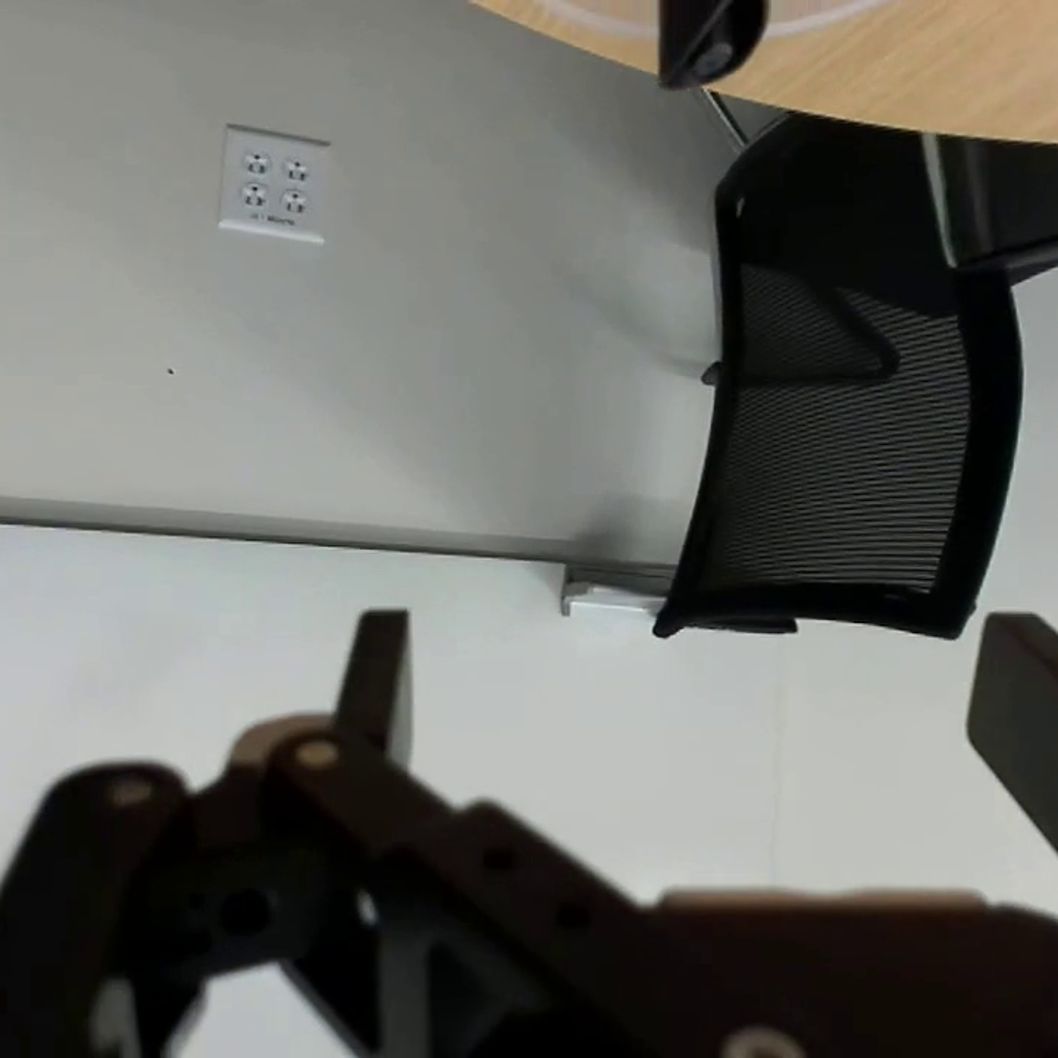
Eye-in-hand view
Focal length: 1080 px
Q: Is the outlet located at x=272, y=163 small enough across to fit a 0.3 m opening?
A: yep
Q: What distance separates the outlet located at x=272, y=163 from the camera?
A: Roughly 1.24 m.
